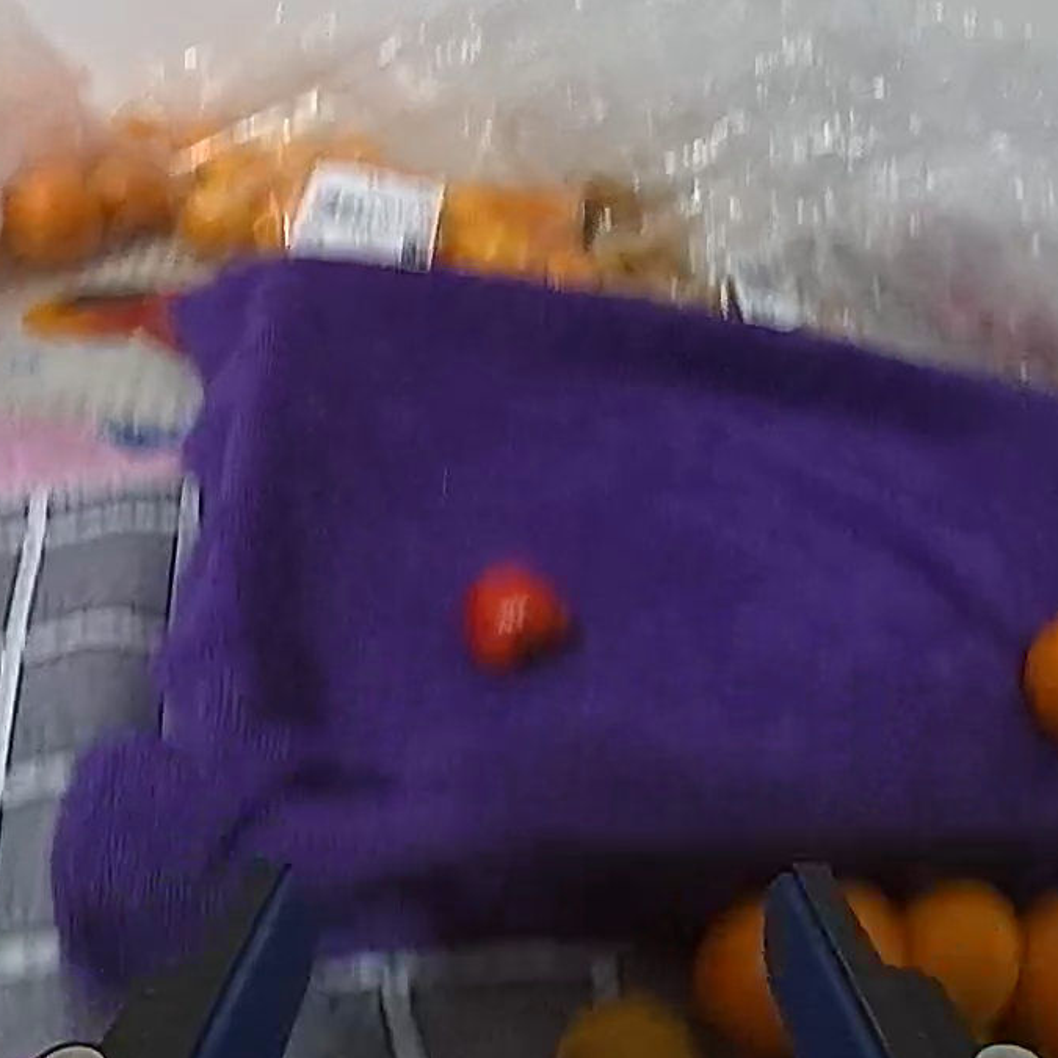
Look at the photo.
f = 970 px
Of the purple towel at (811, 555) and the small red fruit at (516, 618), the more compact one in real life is the small red fruit.
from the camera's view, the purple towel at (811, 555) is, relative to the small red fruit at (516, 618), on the right.
